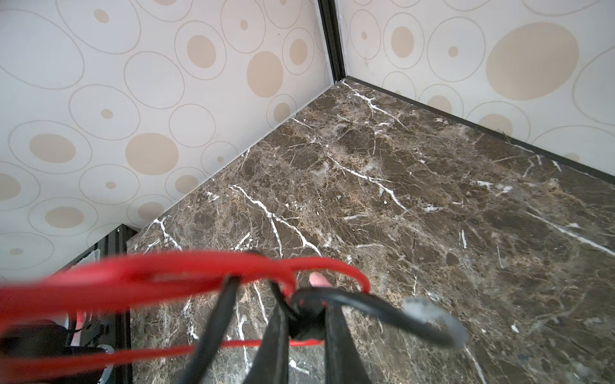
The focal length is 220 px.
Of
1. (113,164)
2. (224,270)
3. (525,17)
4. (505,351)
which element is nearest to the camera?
(224,270)

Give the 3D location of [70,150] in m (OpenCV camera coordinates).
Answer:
(-0.473, -0.073, 0.430)

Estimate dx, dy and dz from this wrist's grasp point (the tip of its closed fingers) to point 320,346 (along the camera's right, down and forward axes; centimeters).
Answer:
(1.8, 14.6, 19.3)

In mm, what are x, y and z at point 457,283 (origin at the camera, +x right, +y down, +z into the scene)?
(197, 114, 281)

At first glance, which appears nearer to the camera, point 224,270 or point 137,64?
point 224,270

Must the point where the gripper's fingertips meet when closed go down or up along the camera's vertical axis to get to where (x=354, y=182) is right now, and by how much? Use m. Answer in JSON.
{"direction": "up", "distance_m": 0.063}

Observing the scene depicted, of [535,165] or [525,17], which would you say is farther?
[535,165]

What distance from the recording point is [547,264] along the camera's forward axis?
0.867 feet

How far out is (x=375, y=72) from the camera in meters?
0.57

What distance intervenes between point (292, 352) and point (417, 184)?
313mm

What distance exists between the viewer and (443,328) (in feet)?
0.85

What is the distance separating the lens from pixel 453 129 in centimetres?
41.6

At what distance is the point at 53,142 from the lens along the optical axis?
411 mm

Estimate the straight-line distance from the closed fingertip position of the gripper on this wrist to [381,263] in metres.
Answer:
0.26

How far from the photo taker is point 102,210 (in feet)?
1.70

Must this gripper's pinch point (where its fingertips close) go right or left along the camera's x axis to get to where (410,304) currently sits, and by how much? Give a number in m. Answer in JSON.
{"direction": "right", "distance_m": 0.134}

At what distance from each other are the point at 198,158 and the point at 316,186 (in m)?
0.36

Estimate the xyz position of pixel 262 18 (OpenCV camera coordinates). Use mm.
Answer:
(-104, -374, 502)

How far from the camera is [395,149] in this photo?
43.1 cm

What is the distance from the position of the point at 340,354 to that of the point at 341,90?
2.033 ft

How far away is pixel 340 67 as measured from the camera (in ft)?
2.14

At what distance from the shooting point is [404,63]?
49.2cm

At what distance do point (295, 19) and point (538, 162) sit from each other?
57.2 cm

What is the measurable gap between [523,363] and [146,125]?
0.71 meters

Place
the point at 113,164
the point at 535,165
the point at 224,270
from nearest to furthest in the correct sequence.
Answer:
the point at 224,270 → the point at 535,165 → the point at 113,164

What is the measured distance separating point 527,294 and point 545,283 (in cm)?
2.6

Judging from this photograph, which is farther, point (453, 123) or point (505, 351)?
point (453, 123)
